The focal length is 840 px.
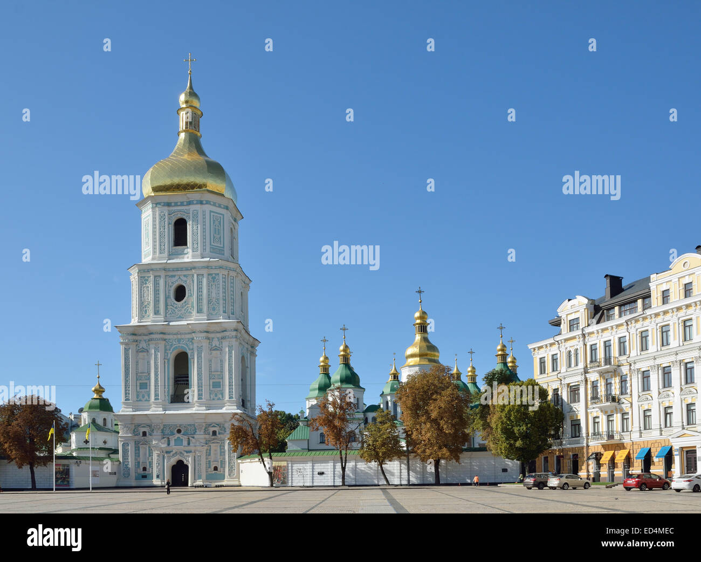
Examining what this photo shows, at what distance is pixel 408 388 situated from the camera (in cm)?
6669

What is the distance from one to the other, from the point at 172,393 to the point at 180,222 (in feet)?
49.5

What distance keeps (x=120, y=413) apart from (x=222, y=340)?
1022 cm

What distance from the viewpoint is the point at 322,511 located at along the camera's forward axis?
26078 millimetres

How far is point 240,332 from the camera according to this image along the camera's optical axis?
7069cm

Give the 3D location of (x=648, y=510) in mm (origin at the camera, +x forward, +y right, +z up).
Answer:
(24109, 8615, -6623)

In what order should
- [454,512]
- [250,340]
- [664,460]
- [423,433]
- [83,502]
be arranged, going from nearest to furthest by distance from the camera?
[454,512]
[83,502]
[664,460]
[423,433]
[250,340]

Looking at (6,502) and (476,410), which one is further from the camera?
(476,410)

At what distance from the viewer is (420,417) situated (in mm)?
65062

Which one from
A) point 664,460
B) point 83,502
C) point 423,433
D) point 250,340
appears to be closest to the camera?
point 83,502

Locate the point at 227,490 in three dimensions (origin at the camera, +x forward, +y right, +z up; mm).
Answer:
(57062, -8381, -14312)

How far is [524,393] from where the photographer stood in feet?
213

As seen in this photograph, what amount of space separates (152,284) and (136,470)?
15564 mm

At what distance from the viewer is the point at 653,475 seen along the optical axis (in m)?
45.9

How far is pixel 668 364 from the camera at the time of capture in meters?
53.8

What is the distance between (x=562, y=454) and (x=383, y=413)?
14.4 m

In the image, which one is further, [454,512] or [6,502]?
[6,502]

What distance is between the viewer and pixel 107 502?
3634 centimetres

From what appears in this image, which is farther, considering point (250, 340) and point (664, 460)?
point (250, 340)

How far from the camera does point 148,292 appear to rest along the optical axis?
72.1 metres

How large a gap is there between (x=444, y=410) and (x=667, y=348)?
1756cm

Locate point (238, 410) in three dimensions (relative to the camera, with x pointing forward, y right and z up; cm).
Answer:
(6838, -916, -1057)
